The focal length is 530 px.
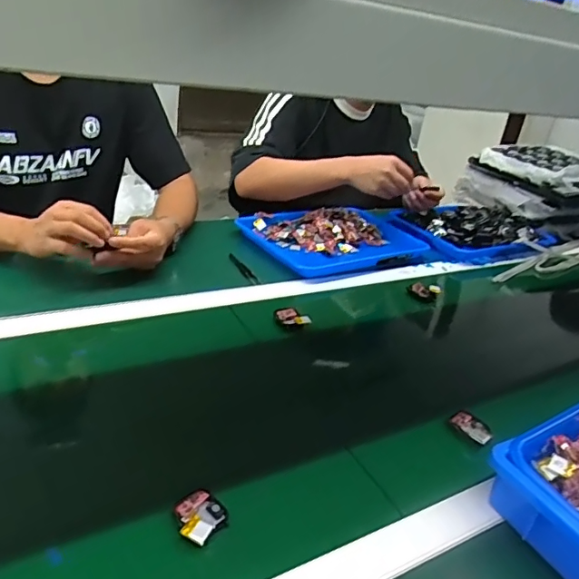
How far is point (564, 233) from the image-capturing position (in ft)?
4.176

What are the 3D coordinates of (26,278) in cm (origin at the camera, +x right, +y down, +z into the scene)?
(-40.9, -1.8, 81.9)

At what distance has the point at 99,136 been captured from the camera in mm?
981

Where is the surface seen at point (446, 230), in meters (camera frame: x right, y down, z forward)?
(0.339, -0.126, 1.134)

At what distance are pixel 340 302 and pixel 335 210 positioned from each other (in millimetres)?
202

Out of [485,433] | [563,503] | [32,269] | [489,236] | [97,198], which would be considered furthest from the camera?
[489,236]

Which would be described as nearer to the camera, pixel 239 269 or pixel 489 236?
pixel 239 269

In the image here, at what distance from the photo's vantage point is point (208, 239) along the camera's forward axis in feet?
3.172

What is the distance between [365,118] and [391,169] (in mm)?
353

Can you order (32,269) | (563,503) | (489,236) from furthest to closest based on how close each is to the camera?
(489,236), (32,269), (563,503)

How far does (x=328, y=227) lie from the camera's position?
1.041m

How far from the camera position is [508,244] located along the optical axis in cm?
113.8

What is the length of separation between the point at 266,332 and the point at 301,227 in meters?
0.353

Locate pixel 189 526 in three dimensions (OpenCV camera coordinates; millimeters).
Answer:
(-82, 194, 430)

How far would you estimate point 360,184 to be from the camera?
1.022 metres

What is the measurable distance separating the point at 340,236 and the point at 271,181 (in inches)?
7.30

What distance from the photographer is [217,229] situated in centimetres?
99.4

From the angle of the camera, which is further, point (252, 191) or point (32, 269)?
point (252, 191)

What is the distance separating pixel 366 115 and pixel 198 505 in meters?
1.055

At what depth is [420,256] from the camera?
40.74 inches

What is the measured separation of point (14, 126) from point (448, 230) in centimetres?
86.7

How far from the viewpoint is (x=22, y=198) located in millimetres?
961

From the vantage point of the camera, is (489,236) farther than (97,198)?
Yes
